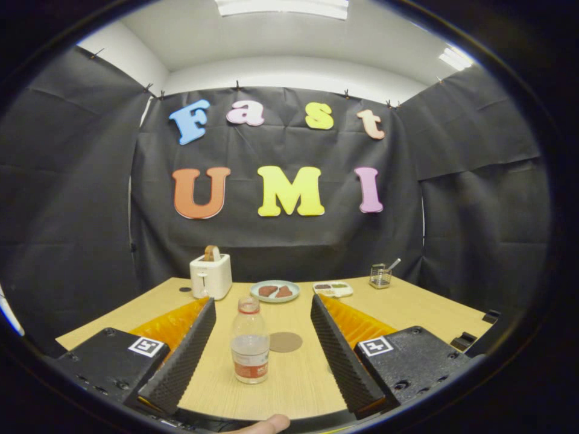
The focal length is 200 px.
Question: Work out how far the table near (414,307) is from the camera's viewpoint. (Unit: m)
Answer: I'd estimate 0.486 metres.

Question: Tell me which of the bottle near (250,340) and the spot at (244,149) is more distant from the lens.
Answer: the spot at (244,149)

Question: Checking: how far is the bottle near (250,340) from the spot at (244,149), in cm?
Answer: roughly 103.2 centimetres

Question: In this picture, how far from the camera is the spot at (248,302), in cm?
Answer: 23.9 centimetres from the camera.

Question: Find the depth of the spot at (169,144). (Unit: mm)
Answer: Looks like 952 millimetres.

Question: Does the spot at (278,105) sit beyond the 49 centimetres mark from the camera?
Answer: yes

